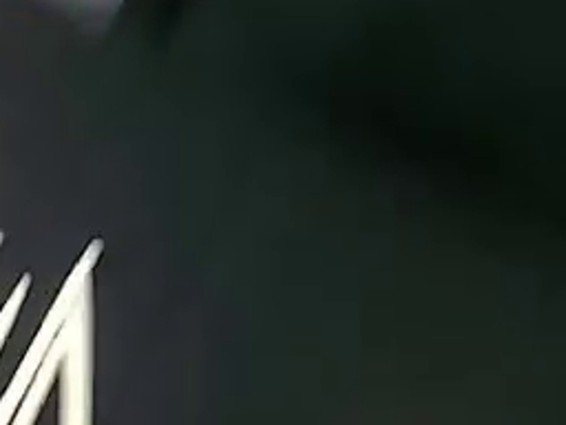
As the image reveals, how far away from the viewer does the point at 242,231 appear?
393 mm

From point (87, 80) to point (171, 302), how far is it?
0.10 m

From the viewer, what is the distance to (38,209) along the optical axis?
0.37 metres

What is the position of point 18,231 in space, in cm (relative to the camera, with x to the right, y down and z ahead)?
(-9.5, 0.6, 35.8)

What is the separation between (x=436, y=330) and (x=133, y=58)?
16.5 centimetres

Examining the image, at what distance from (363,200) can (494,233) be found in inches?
2.28

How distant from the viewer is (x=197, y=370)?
353mm

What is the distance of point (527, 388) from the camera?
15.76 inches

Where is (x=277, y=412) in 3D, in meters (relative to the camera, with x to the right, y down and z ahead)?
(-0.001, 0.071, 0.355)

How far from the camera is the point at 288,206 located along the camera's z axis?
1.339 ft

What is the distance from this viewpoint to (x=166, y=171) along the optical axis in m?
0.40

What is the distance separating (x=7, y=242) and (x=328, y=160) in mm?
142

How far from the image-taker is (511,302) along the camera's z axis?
42.1 cm

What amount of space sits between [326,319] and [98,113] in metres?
0.12

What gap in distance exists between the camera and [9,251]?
0.35m

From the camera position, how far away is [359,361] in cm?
37.9

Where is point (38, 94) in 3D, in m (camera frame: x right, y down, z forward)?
(-0.096, -0.047, 0.395)
